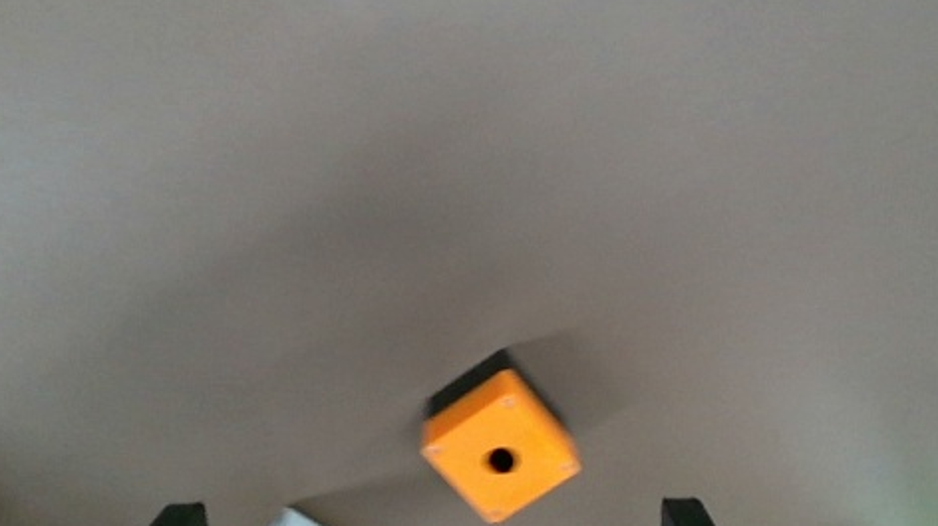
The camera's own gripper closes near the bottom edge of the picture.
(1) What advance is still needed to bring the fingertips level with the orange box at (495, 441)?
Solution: Roughly 32.3 centimeters.
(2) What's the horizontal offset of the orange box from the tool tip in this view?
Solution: Roughly 2.0 centimeters right.
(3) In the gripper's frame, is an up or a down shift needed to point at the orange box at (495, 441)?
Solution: Move the gripper down.
